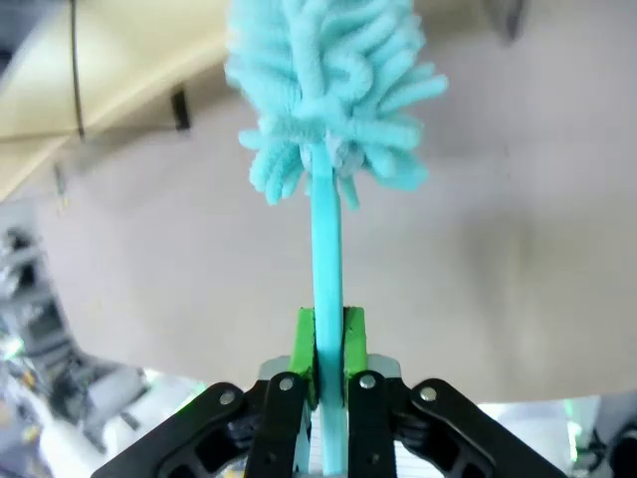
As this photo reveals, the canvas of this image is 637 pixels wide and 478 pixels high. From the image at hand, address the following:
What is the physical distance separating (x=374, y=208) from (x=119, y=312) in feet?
1.761

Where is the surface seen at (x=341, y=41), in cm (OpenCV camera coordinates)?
(0.8, -7.0, 11.0)

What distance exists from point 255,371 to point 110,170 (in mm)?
403

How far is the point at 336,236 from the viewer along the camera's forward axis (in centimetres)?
12.2

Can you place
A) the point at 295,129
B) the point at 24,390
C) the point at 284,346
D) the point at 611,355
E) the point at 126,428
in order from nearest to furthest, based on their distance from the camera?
the point at 295,129, the point at 611,355, the point at 284,346, the point at 126,428, the point at 24,390

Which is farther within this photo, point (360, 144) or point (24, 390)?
point (24, 390)

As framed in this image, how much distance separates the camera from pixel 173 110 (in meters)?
0.436

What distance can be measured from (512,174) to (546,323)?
0.159m

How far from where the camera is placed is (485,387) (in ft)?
1.195

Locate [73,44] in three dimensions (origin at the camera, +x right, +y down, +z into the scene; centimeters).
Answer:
(-26.6, -21.8, 27.9)

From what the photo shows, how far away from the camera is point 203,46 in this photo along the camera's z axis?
0.221 m

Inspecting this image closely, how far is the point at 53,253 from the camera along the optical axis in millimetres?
700

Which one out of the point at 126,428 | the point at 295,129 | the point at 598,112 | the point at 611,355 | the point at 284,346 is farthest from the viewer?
the point at 126,428

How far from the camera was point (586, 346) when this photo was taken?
0.990 feet

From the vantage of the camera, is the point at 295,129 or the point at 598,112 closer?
the point at 295,129

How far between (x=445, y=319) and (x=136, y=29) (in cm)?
41.2

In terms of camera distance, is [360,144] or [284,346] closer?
[360,144]

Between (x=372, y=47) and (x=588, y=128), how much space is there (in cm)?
27.8

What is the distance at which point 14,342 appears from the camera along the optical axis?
4.676 ft

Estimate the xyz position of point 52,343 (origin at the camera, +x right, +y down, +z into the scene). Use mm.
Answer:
(-1520, 551, 1599)

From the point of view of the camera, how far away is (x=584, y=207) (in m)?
0.275

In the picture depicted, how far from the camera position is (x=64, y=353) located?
69.00 inches

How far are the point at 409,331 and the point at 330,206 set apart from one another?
302mm
